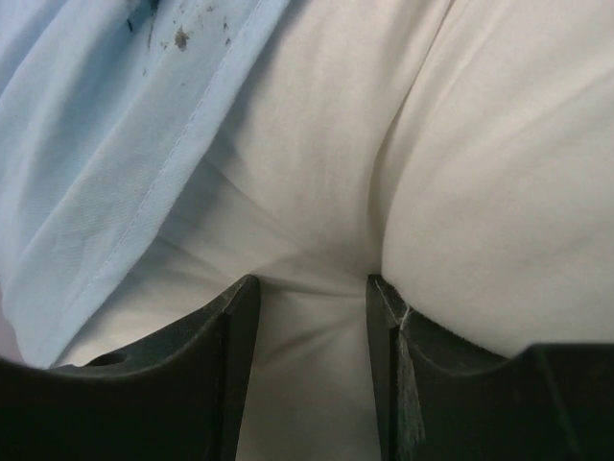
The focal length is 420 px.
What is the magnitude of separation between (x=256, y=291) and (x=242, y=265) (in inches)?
0.58

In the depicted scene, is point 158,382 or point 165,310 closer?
point 158,382

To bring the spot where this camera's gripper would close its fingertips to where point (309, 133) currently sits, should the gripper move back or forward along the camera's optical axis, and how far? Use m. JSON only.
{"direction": "back", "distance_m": 0.022}

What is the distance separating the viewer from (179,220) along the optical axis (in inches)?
5.89

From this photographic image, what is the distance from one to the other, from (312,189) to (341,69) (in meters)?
0.04

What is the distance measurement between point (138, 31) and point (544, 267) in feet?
0.49

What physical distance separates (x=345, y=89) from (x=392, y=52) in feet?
0.05

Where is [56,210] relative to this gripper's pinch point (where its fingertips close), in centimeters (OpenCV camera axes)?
(-9.6, -2.6, 1.1)

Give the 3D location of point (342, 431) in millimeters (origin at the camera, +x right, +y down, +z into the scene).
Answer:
(13, 69, 142)

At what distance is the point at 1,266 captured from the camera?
0.19m

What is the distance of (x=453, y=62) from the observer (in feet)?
0.33

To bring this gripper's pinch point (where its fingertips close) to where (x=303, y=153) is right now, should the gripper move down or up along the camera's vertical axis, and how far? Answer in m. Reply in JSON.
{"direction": "up", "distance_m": 0.043}

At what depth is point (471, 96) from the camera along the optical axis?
0.10 m

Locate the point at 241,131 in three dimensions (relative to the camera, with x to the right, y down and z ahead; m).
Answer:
(-0.021, -0.032, 0.137)

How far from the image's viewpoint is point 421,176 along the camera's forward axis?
10.9 cm

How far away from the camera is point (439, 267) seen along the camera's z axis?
0.349ft

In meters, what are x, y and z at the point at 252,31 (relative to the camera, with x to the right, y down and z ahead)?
(-0.016, -0.058, 0.123)

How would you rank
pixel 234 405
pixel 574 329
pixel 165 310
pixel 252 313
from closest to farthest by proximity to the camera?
pixel 574 329 < pixel 234 405 < pixel 252 313 < pixel 165 310

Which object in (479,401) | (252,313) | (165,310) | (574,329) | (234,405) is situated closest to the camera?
(479,401)

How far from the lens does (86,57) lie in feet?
0.51

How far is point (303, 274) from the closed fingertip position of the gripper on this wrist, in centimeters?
1.0

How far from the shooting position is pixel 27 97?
0.558 ft

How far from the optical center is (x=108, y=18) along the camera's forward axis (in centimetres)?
14.9

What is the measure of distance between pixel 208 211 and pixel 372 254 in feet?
0.19

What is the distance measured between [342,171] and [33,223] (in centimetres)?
12.9

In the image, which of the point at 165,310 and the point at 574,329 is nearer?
the point at 574,329

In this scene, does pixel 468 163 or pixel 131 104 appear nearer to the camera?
pixel 468 163
